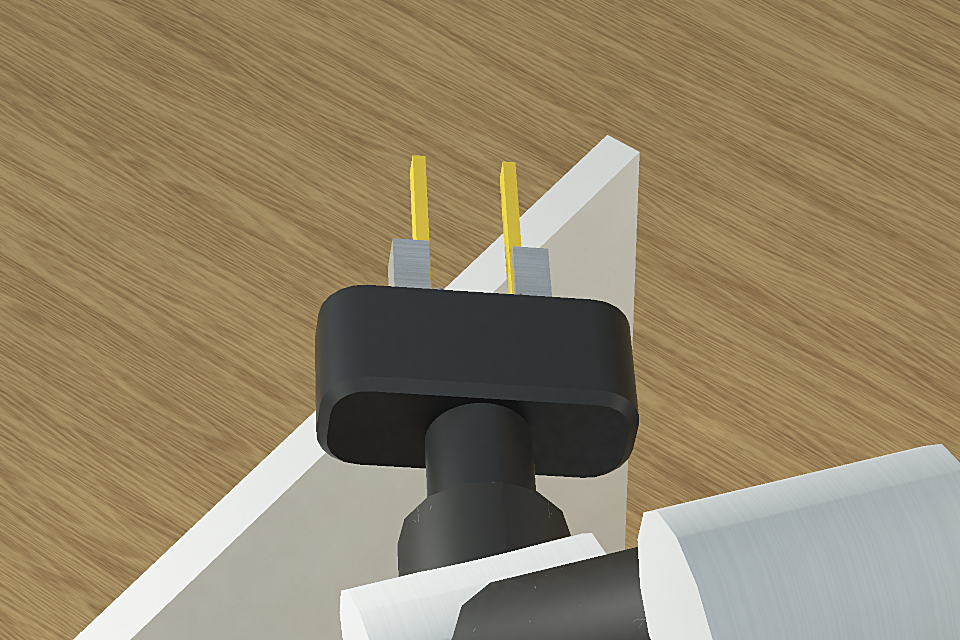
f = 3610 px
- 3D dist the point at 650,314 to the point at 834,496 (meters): 1.72
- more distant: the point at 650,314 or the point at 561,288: point at 650,314
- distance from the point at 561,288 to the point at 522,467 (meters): 0.34
